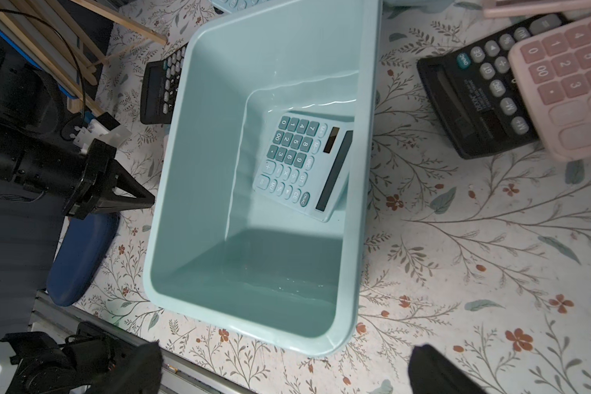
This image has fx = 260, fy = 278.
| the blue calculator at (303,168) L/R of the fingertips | right |
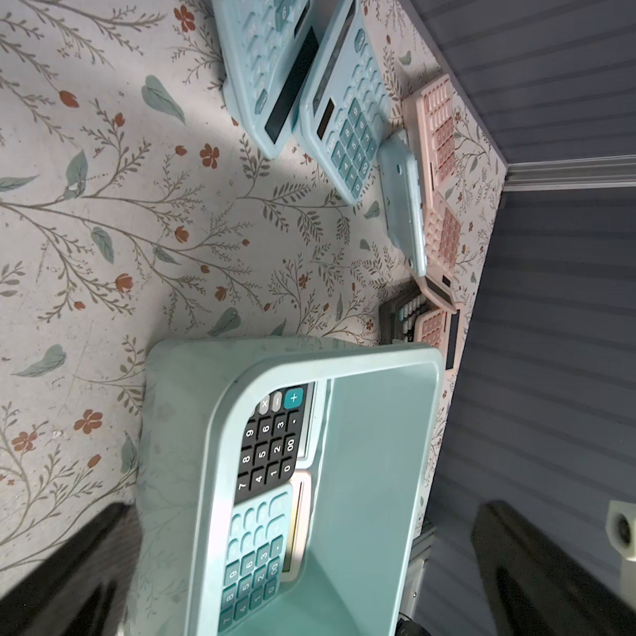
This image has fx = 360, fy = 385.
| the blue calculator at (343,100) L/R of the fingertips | right |
